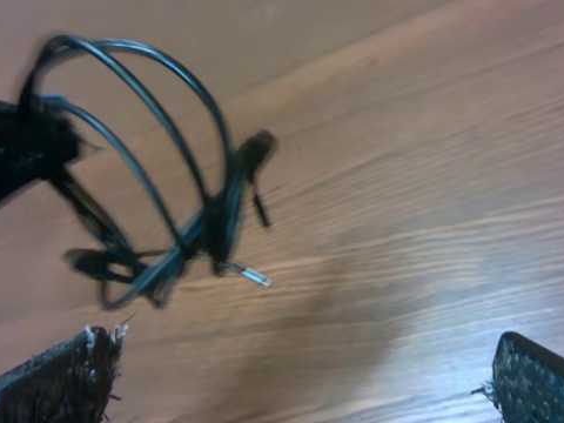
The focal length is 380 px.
Tell me the distance from the viewpoint to the spot at [516, 193]. Tell me briefly. -> The distance from the camera to the spot at [516, 193] is 371 millimeters.
Estimate the camera's range to the spot at [260, 394]. Tell me briefly. -> Along the camera's viewing axis, the spot at [260, 394] is 404 millimeters out.
Estimate depth: the spot at [477, 134]. Tell me briefly. -> From the viewpoint of this photo, the spot at [477, 134] is 425 millimeters away.
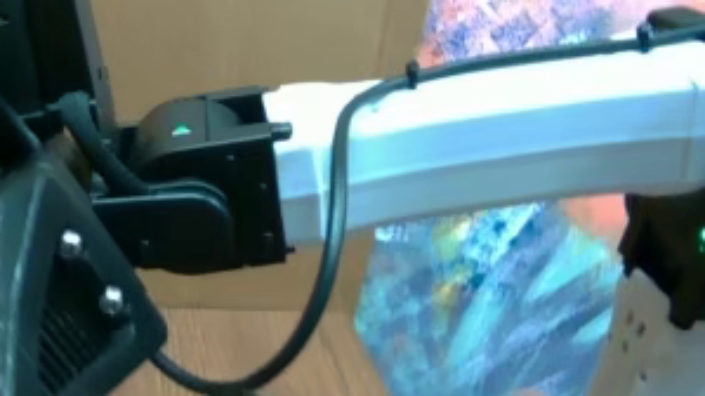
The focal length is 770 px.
Tell me the distance from the viewpoint to the spot at [137, 314]. Tell me briefly. -> The distance from the camera to the spot at [137, 314] is 218 millimeters.
Estimate the camera's range to the spot at [69, 104]. Tell me briefly. -> Along the camera's viewing axis, the spot at [69, 104] is 286 millimeters out.
Estimate depth: the spot at [522, 218]. Tell me briefly. -> From the viewpoint of this photo, the spot at [522, 218] is 1051 millimeters away.
